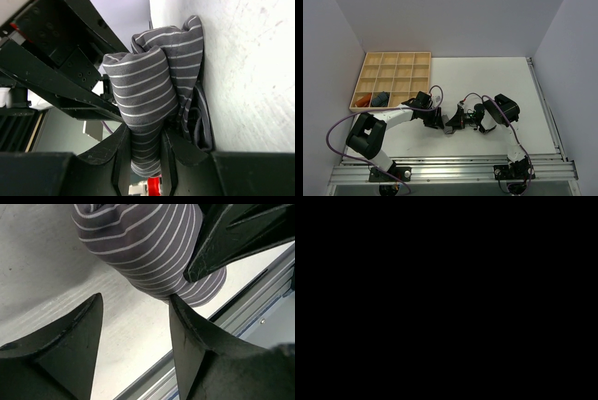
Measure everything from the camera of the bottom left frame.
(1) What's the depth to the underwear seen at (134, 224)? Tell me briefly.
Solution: 4.3 inches.
